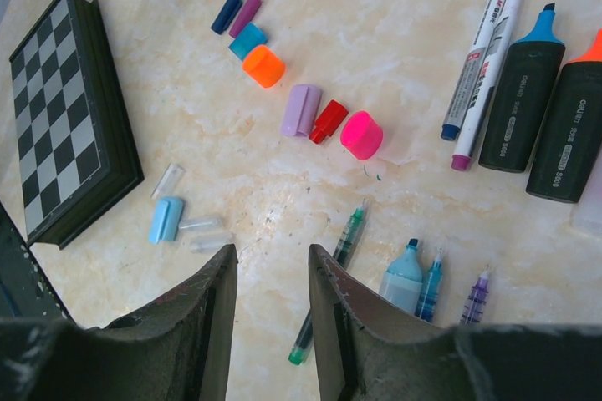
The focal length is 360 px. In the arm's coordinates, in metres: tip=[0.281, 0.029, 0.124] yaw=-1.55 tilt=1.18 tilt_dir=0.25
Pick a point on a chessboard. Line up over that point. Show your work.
Chessboard: pixel (79, 160)
Where the gripper would land: (358, 270)
Gap right in the picture ≈ -0.284 m
Gap up in the picture ≈ 0.121 m
Picture right, in the arm's axes = (cos(yaw), sin(yaw)) = (cos(-1.55), sin(-1.55)) = (0.021, -1.000)
Picture up, in the arm's axes = (-sin(yaw), cos(yaw)) = (1.000, 0.021)
Move = gap right × picture right + gap up × picture up = -0.284 × (0.021, -1.000) + 0.121 × (1.000, 0.021) = (0.115, 0.287) m
Goal = tip + move = (0.281, 0.029) + (0.115, 0.287) = (0.396, 0.316) m
Length of the move = √(0.115² + 0.287²) = 0.309 m
Lined up before moving (within 0.02 m)? 0.309 ≥ 0.02, so no
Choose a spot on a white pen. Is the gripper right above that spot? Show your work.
White pen: pixel (487, 78)
Where the gripper would land: (358, 270)
Gap right in the picture ≈ 0.092 m
Gap up in the picture ≈ 0.110 m
Picture right, in the arm's axes = (cos(yaw), sin(yaw)) = (cos(-1.55), sin(-1.55)) = (0.021, -1.000)
Picture up, in the arm's axes = (-sin(yaw), cos(yaw)) = (1.000, 0.021)
Move = gap right × picture right + gap up × picture up = 0.092 × (0.021, -1.000) + 0.110 × (1.000, 0.021) = (0.112, -0.090) m
Goal = tip + move = (0.281, 0.029) + (0.112, -0.090) = (0.393, -0.061) m
Length of the move = √(0.112² + (-0.090)²) = 0.144 m
Lined up (within 0.02 m)? 0.144 ≥ 0.02, so no
